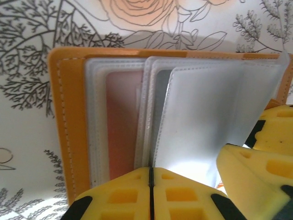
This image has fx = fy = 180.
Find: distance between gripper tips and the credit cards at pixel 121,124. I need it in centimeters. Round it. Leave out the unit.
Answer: 3
